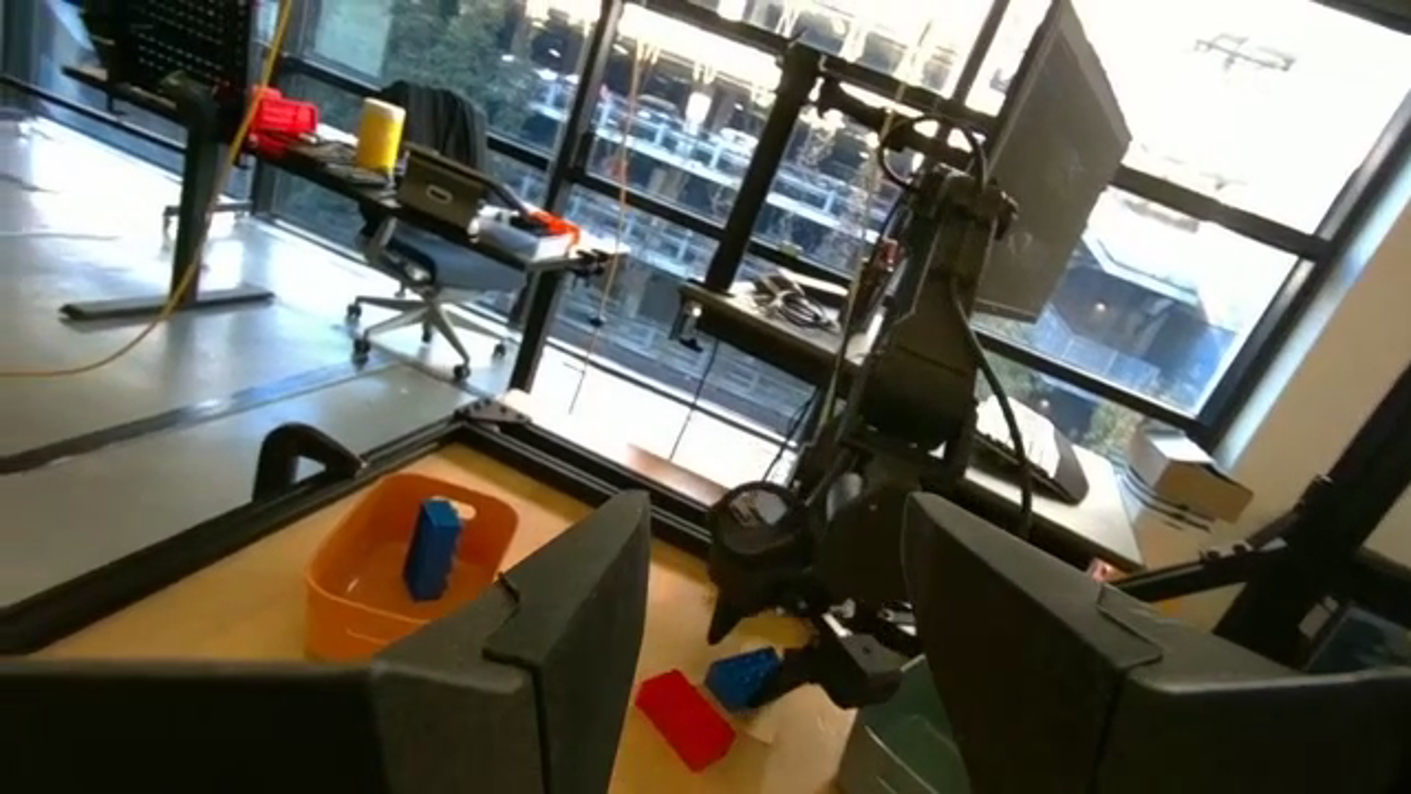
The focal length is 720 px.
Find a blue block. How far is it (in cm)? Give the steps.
Position in the image: (428, 563)
Edge pixels: (418, 601), (446, 501)
Span in pixels = √((446 − 418)² + (601 − 501)²) = 104 px
Actual span ≈ 7.2 cm
Distance = focal length × actual span ÷ span in pixels = 720 × 7.2 ÷ 104 = 49.8 cm
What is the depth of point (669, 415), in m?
3.244
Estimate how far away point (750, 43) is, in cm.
328.9
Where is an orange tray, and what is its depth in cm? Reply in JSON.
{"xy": [364, 614], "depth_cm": 40.3}
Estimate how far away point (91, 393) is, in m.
2.089
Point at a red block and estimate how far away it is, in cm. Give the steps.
Position in the image: (684, 715)
Edge pixels: (664, 736), (705, 699)
Span in pixels = √((705 − 664)² + (736 − 699)²) = 55 px
Actual span ≈ 3.5 cm
Distance = focal length × actual span ÷ span in pixels = 720 × 3.5 ÷ 55 = 45.8 cm
